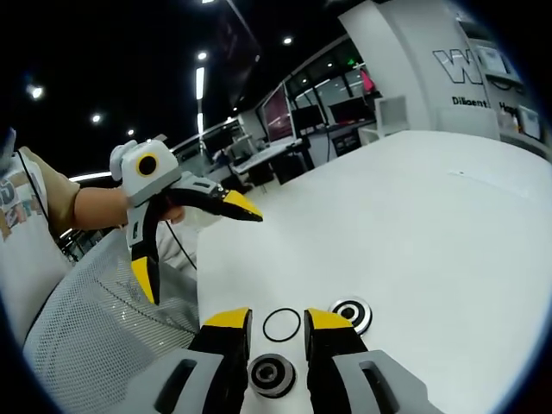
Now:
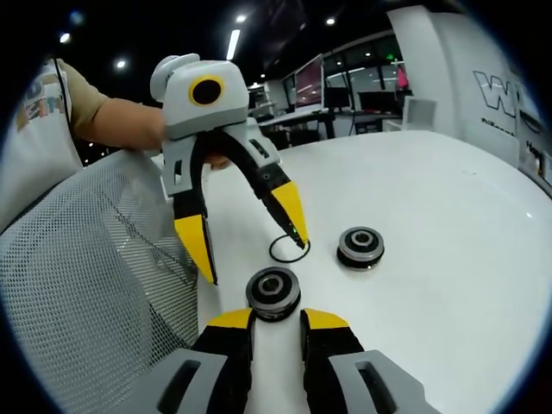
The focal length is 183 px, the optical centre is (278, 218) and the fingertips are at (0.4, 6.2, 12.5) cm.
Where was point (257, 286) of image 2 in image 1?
[255, 374]
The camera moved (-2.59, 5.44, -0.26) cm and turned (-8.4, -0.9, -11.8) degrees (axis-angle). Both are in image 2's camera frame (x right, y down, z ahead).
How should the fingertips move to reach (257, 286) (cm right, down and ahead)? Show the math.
Same point in image 1: (255, 374)
Lens distortion: too large to triangulate
Depth by eye ≈ 13.1 cm
Right of the camera ≈ -1.6 cm
Down from the camera ≈ 5.1 cm
Offset = (right, down, depth) − fingertips = (-1.6, 5.1, 13.1) − (0.4, 6.2, 12.5) = (-2.0, -1.1, 0.6) cm
Between the fingers? maybe
